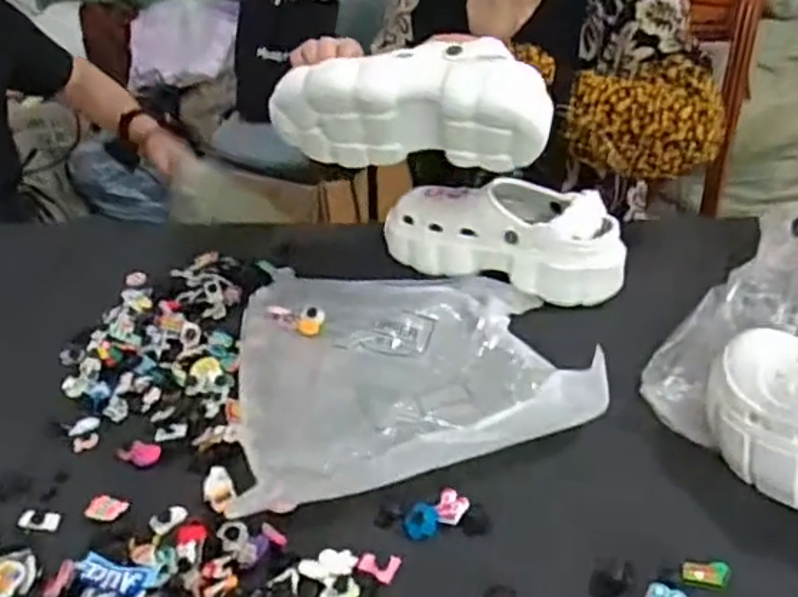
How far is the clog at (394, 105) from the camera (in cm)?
77.6
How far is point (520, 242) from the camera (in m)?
0.809
